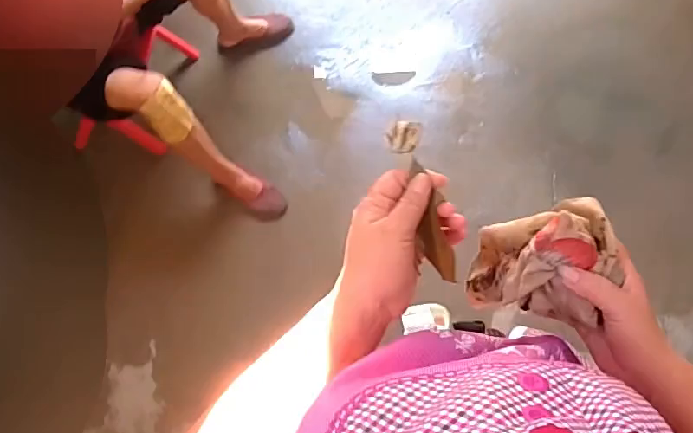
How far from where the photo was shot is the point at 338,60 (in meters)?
1.46

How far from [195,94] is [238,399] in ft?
4.59

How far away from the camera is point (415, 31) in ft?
4.65

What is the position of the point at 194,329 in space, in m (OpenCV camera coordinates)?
(-0.402, 0.292, 1.339)

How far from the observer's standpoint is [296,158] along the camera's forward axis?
141.1 centimetres

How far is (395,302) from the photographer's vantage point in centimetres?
39.8

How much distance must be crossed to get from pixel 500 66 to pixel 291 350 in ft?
3.94

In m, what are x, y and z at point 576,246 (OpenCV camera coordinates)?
(0.174, 0.021, 0.379)

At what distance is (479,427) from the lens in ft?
0.71

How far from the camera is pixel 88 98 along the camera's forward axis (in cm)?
126.6

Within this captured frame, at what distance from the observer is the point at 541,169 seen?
4.317ft

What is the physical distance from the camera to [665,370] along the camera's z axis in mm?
336

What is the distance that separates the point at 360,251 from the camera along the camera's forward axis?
1.285 feet

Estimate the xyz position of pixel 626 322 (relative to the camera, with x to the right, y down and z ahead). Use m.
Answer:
(0.210, 0.078, 0.356)
